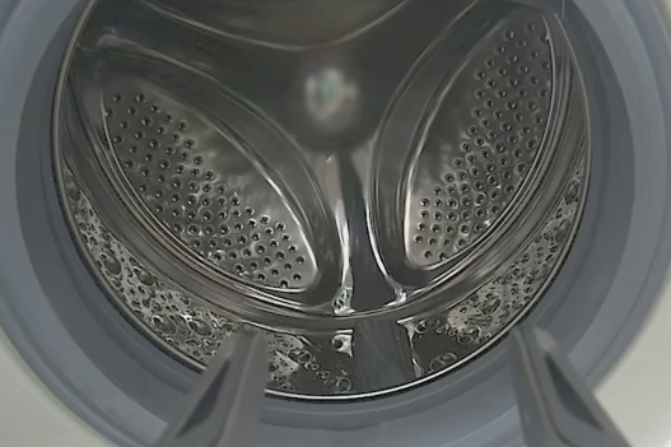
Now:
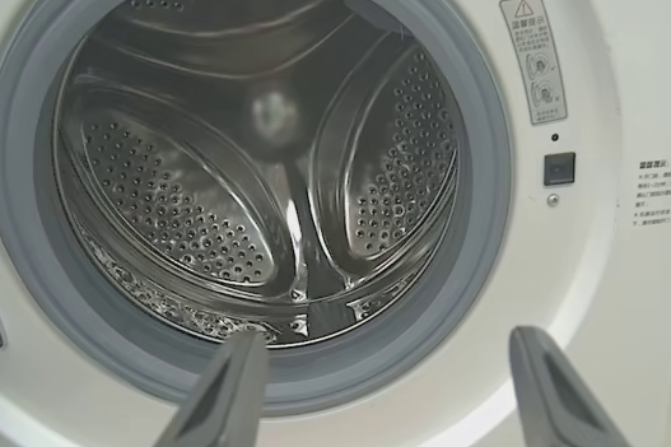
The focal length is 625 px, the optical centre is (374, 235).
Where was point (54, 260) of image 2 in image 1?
[44, 288]
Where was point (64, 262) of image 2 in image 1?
[58, 290]
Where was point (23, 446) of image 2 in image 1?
out of view
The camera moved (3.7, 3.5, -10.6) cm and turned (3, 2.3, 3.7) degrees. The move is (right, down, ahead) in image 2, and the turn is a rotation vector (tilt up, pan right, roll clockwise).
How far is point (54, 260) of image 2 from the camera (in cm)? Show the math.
Same point in image 1: (44, 288)
Lens distortion: small
Corrected for the turn = (44, 288) rotated by (-3, -2.3, -3.7) degrees = (14, 345)
Shift in y = 345 - 260 = 85 px
Pixels from centre = 345 - 235 = 110 px
Depth = (focal length * move down - pixels from centre * move ahead) / shift = (625 * 3.5 - 110 * (-10.6)) / 85 = (2187.5 - (-1166)) / 85 = 3353.5 / 85 = 39.5 cm
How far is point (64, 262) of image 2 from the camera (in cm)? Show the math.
Same point in image 1: (58, 290)
Lens distortion: small
Corrected for the turn = (58, 290) rotated by (-3, -2.3, -3.7) degrees = (29, 346)
Shift in y = 346 - 262 = 84 px
Pixels from centre = 346 - 235 = 111 px
Depth = (focal length * move down - pixels from centre * move ahead) / shift = (625 * 3.5 - 111 * (-10.6)) / 84 = (2187.5 - (-1176.6)) / 84 = 3364.1 / 84 = 40.0 cm
